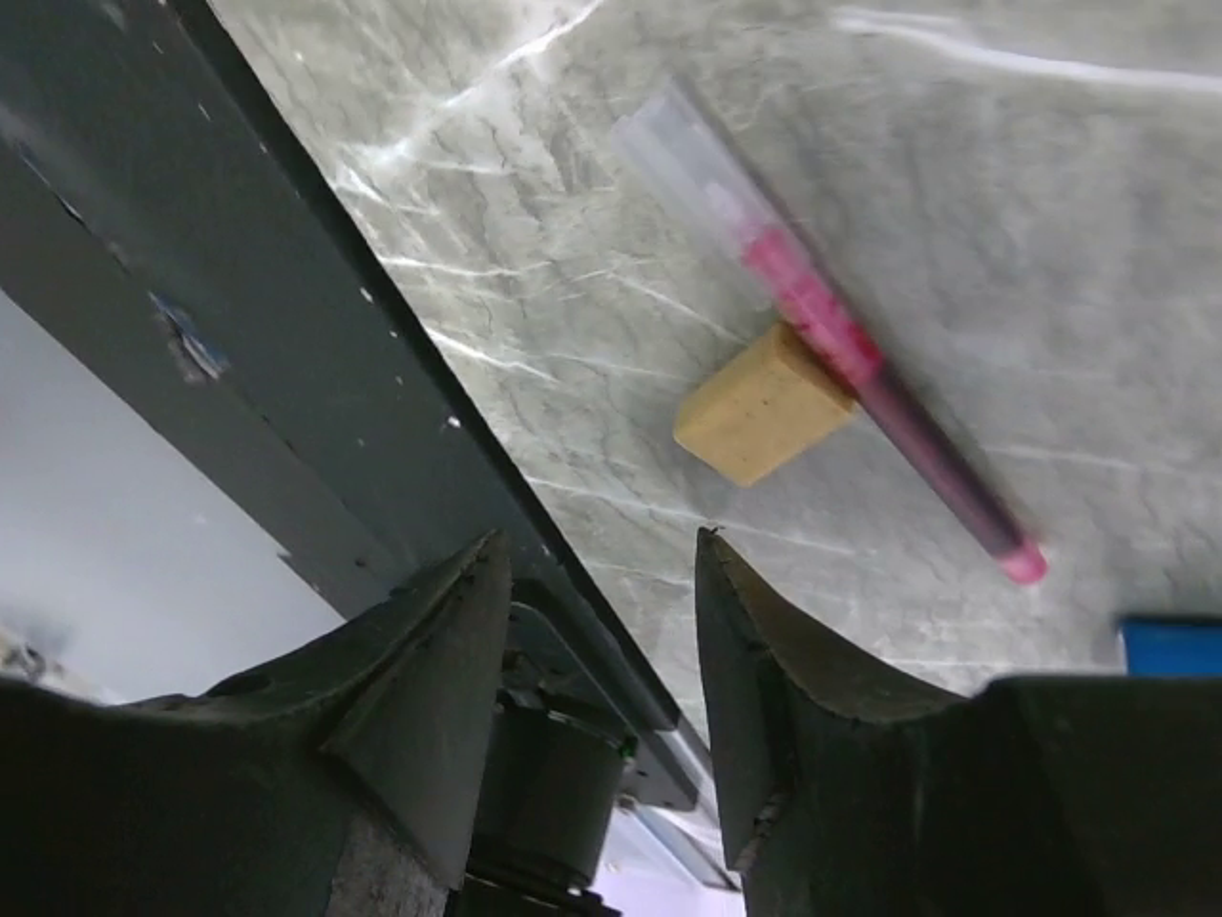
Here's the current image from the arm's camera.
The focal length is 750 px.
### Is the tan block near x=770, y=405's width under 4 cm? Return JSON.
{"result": true}

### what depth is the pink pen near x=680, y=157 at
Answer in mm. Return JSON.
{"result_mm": 130}

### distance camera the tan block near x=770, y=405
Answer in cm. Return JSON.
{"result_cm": 15.1}

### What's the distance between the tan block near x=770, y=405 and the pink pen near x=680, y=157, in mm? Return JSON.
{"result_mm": 50}

